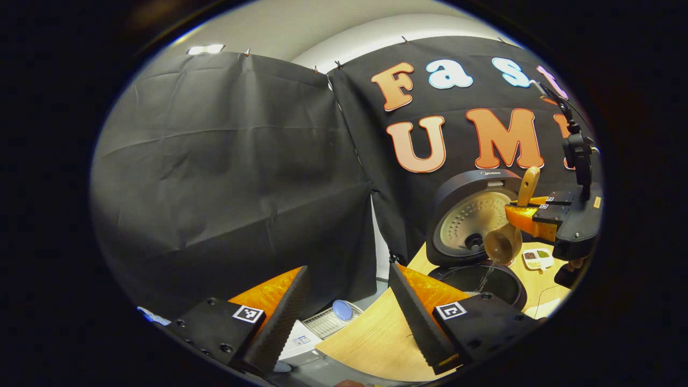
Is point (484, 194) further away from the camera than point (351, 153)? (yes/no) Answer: no
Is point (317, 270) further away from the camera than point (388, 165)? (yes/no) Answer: no
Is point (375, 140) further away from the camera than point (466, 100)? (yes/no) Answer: yes
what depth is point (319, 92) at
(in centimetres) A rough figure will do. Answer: 93 centimetres
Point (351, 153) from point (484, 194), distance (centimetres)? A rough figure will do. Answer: 92 centimetres
